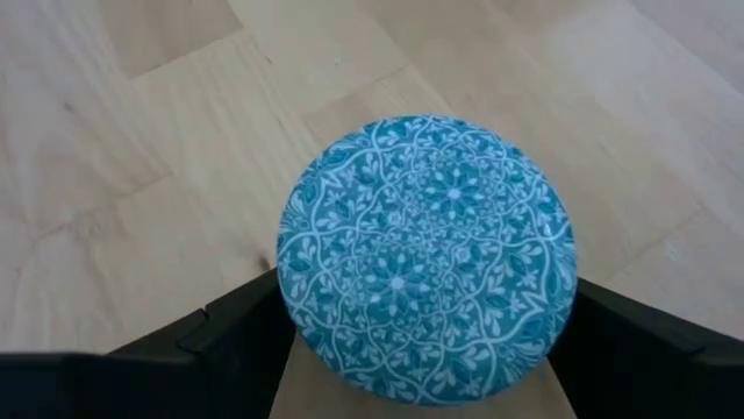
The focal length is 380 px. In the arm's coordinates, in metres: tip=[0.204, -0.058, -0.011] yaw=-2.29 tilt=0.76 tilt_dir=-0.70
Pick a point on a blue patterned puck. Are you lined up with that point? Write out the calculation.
Blue patterned puck: pixel (424, 258)
Where the gripper would land if lowered vertically: (411, 278)
Gap right in the picture ≈ 0.000 m
Gap up in the picture ≈ -0.006 m (as if seen from straight overhead; perspective puts the point's pixel above the landing spot)
Picture right, in the arm's axes = (cos(yaw), sin(yaw)) = (cos(-2.29), sin(-2.29)) = (-0.659, -0.752)
Picture up, in the arm's axes = (-sin(yaw), cos(yaw)) = (0.752, -0.659)
Move = gap right × picture right + gap up × picture up = 0.000 × (-0.659, -0.752) + (-0.006) × (0.752, -0.659) = (-0.005, 0.004) m
Target = tip + move = (0.204, -0.058) + (-0.005, 0.004) = (0.199, -0.054) m
Length of the move = √((-0.005)² + 0.004²) = 0.006 m
Lined up (within 0.02 m)? 0.006 < 0.02, so yes
